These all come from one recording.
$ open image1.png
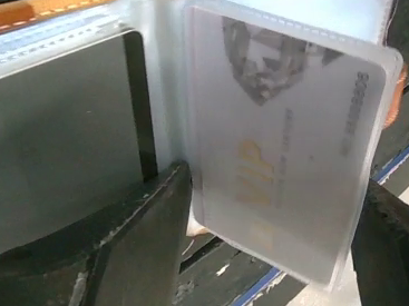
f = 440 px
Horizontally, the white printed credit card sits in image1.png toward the right.
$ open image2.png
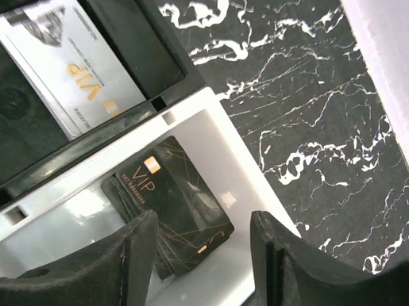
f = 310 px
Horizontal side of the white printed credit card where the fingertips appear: right
